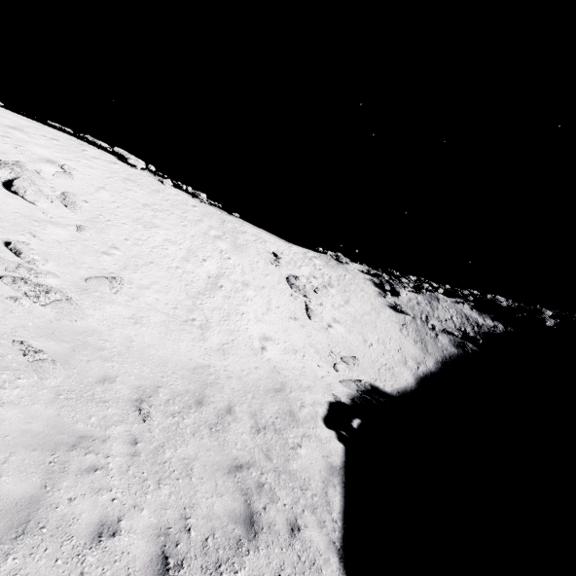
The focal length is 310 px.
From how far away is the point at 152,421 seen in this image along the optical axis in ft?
27.2

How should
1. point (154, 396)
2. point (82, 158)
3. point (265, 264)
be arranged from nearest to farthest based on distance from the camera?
point (154, 396)
point (82, 158)
point (265, 264)

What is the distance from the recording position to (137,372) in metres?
9.76

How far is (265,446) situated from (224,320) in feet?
27.9

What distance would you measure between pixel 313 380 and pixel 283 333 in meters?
4.46

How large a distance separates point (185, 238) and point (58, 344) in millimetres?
14909

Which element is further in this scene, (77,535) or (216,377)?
(216,377)

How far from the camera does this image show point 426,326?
3140cm

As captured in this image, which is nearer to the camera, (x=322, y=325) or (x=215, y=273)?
(x=215, y=273)

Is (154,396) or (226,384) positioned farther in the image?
(226,384)

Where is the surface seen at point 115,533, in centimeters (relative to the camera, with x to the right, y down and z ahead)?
(-281, 399, 512)

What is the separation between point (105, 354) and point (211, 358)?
463 cm

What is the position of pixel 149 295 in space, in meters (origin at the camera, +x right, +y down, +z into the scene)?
(-6.67, 0.35, 14.87)

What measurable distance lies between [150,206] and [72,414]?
61.6 ft

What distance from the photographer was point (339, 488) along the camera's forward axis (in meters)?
9.66

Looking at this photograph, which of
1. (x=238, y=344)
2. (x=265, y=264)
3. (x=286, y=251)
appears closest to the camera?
(x=238, y=344)

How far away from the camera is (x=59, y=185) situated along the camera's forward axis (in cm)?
1694

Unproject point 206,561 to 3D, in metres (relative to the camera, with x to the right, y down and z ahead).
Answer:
(-1.42, 4.76, 5.52)

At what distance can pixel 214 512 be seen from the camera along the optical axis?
663 cm

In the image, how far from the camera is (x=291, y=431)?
38.3ft

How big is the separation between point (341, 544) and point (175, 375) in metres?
6.83

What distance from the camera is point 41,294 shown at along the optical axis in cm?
978

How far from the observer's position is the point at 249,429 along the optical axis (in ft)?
34.5
